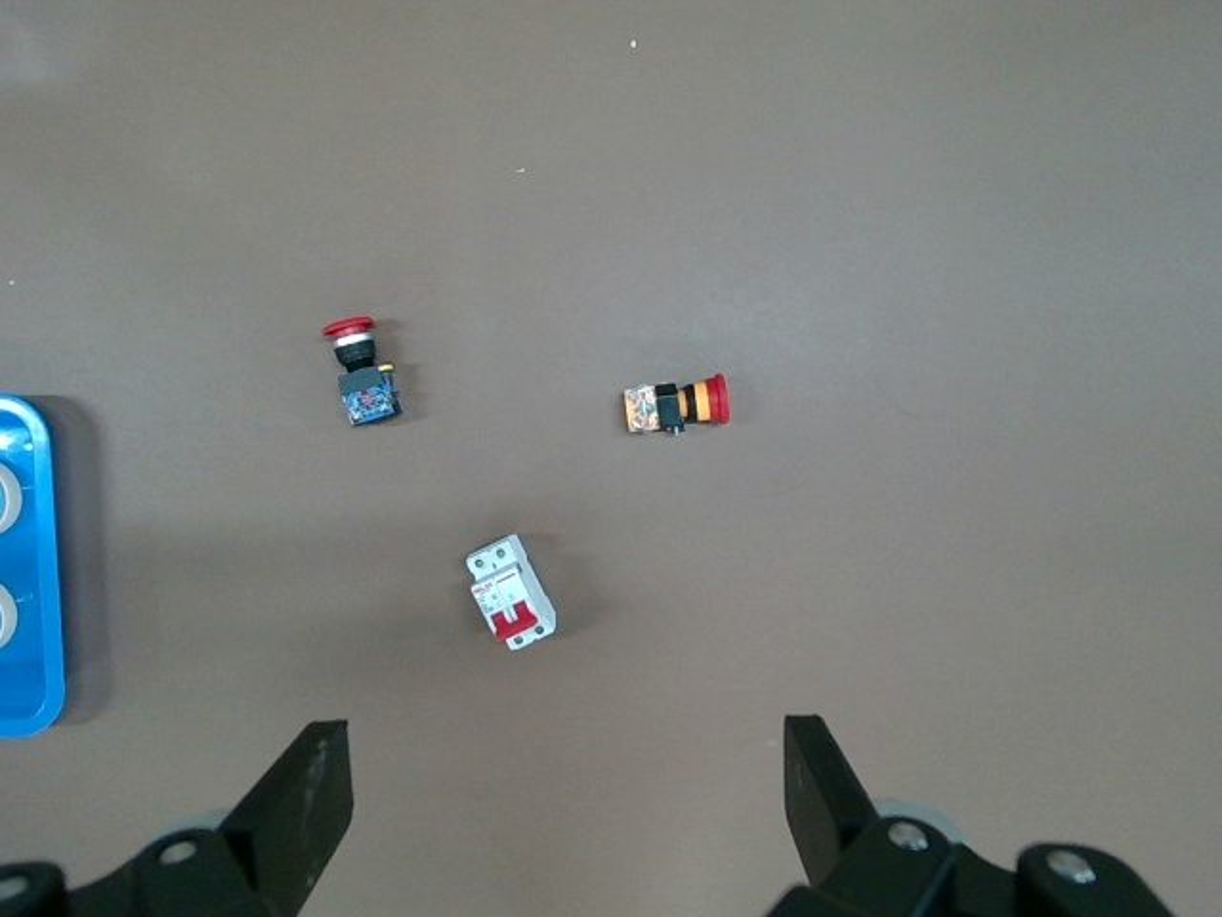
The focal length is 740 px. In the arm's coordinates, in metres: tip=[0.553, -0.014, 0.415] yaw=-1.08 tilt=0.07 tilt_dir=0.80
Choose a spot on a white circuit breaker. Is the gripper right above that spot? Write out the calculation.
White circuit breaker: at (510, 597)
Spot straight below the gripper: (607, 508)
Gap right in the image ~ -0.069 m
Gap up in the image ~ -0.054 m
Image right, in the arm's axes = (cos(yaw), sin(yaw)) = (cos(-1.08), sin(-1.08)) = (0.471, -0.882)
Image up, in the arm's axes = (-sin(yaw), cos(yaw)) = (0.882, 0.471)
Move = gap right * image right + gap up * image up = -0.069 * (0.471, -0.882) + (-0.054) * (0.882, 0.471) = (-0.080, 0.035) m
Target = tip + move = (0.553, -0.014) + (-0.080, 0.035) = (0.473, 0.021) m
Length of the move = sqrt((-0.080)**2 + 0.035**2) = 0.087 m
Lined up (within 0.02 m)? 0.087 >= 0.02, so no
